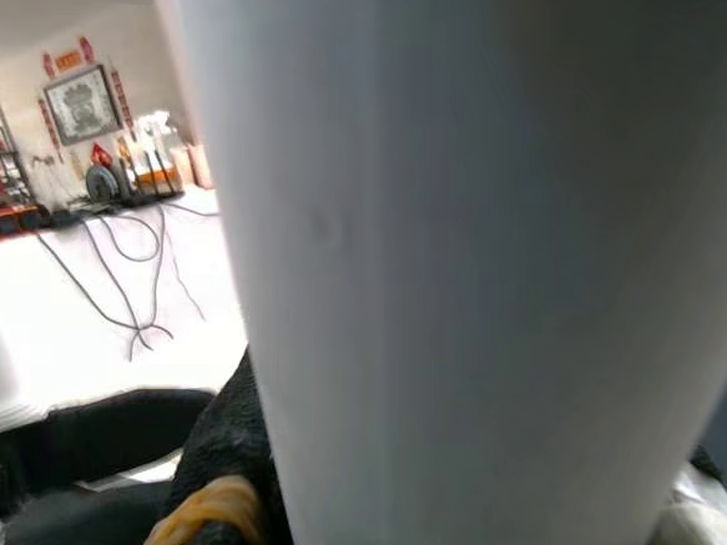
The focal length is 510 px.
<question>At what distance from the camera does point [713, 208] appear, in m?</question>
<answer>0.042 m</answer>
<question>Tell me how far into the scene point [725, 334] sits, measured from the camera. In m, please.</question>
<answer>0.050 m</answer>
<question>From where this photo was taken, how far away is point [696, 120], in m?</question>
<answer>0.038 m</answer>
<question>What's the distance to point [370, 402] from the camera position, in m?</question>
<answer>0.053 m</answer>
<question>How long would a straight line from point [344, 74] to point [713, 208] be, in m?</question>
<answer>0.033 m</answer>
